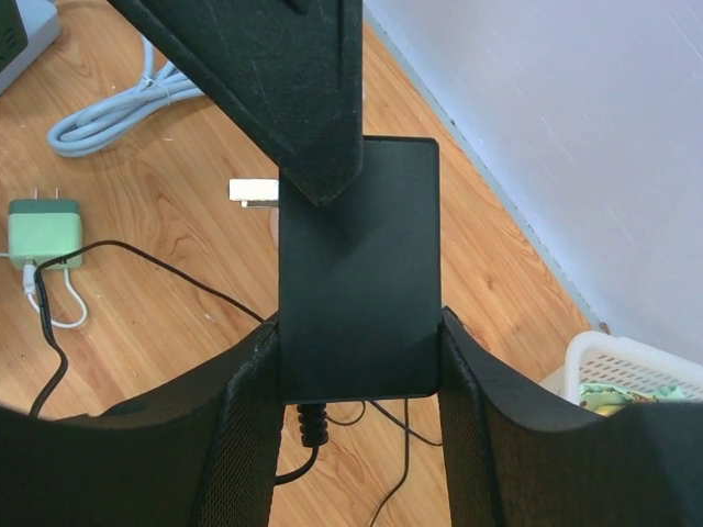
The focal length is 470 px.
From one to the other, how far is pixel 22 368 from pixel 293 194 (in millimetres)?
303

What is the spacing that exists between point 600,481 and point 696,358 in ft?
1.961

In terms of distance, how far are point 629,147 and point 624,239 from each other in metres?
0.106

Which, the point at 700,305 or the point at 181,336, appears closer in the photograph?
the point at 181,336

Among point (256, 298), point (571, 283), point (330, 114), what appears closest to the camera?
point (330, 114)

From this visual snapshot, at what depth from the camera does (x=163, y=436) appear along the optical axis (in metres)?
0.063

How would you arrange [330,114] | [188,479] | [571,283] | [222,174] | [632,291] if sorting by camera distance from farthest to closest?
[571,283]
[632,291]
[222,174]
[330,114]
[188,479]

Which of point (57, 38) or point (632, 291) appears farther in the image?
point (632, 291)

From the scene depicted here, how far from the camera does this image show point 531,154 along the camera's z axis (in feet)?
1.765

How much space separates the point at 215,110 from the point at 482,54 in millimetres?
299

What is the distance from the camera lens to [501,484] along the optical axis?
6.3cm

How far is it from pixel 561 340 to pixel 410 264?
1.500ft

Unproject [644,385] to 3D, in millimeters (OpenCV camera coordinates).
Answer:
(285, 119, 439)

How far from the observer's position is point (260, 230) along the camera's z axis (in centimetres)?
42.8

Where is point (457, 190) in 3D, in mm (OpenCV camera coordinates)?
(122, -84, 535)

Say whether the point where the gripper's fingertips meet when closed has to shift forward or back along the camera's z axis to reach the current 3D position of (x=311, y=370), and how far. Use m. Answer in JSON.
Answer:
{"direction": "back", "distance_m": 0.025}

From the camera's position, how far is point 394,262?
0.404ft

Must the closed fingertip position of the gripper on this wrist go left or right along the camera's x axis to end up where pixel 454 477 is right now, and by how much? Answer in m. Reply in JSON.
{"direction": "right", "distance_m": 0.019}

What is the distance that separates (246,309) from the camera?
1.303 ft

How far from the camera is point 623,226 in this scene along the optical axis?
0.496 m

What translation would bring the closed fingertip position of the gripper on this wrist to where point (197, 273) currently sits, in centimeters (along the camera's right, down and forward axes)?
(-12.9, -1.0, 24.4)

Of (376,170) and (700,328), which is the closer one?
(376,170)

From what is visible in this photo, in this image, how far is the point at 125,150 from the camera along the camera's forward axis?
1.339 feet

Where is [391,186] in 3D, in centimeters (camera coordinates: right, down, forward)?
(1.1, -2.0, 12.4)

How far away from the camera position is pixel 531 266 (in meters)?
0.537

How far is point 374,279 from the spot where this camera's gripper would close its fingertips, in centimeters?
3.0

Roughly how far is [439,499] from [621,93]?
1.345ft
